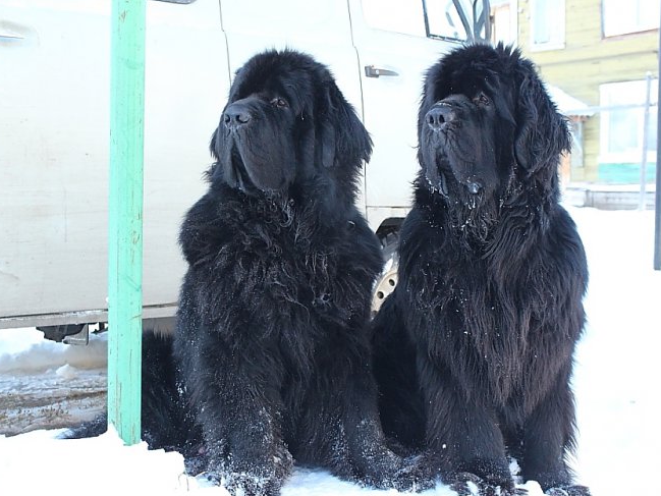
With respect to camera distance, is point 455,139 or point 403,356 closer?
point 455,139

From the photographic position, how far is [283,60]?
8.36 feet

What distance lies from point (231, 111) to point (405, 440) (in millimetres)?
1402

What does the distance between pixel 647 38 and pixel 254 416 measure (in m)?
12.7

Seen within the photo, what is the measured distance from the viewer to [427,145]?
234cm

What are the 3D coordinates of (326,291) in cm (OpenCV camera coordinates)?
(-1, 15, 235)

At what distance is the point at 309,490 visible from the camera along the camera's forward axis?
2266 millimetres

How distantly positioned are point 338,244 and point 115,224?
0.80 m

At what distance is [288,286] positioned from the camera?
7.59ft

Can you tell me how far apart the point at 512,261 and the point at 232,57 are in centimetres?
173

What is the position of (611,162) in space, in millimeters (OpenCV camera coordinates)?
(5460, -1661, 13375)

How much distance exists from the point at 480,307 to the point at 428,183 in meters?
0.48

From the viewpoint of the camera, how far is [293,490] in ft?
7.44

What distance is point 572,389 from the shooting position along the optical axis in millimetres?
2516

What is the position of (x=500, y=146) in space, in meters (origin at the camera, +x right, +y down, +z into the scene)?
(0.59, -0.35, 2.38)

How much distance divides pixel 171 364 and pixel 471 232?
127 cm

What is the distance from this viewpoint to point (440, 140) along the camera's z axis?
7.48 feet

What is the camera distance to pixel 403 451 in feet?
8.36

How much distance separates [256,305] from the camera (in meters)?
2.27
